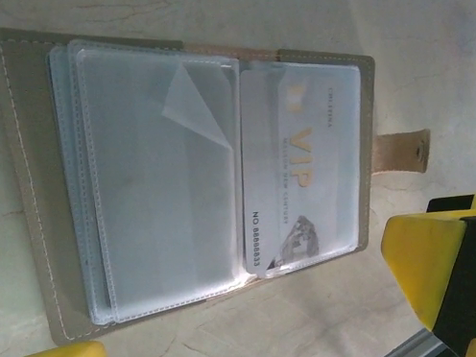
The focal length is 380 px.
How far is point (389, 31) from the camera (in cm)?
20.0
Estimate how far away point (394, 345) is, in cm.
26.4
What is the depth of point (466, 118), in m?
0.259
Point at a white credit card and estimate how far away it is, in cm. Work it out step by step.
Location: (299, 108)
Edge pixels: (300, 64), (300, 267)
Apparent size = 267 - 64 = 203 px
Real size ≈ 9.4 cm
Depth = focal length · real size / apparent size = 380 · 9.4 / 203 = 17.6 cm
